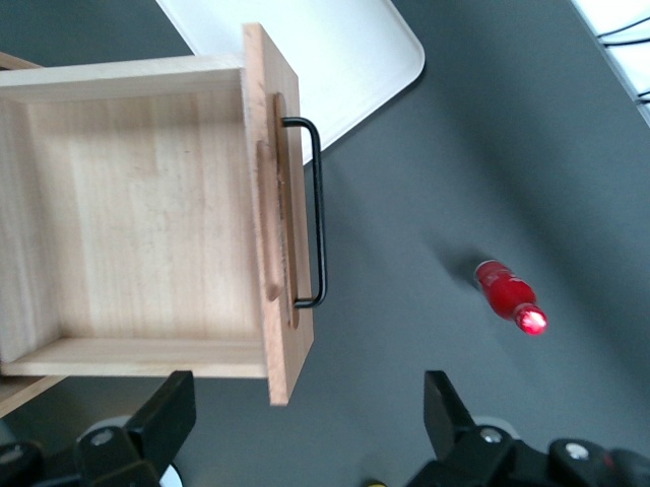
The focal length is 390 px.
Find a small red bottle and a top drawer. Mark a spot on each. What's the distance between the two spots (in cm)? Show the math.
Small red bottle: at (507, 295), depth ≈ 45.5 cm
Top drawer: at (142, 214), depth ≈ 42.8 cm
Difference across the image ≈ 42.3 cm
Depth difference = 45.5 - 42.8 = 2.7 cm
Straight-line distance = √(difference across the image² + depth difference²) = √(42.3² + 2.7²) = 42.4 cm
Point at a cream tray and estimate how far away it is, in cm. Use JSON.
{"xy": [304, 61], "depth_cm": 57.2}
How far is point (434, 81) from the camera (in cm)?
55.3
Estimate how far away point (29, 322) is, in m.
0.42
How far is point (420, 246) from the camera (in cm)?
59.1
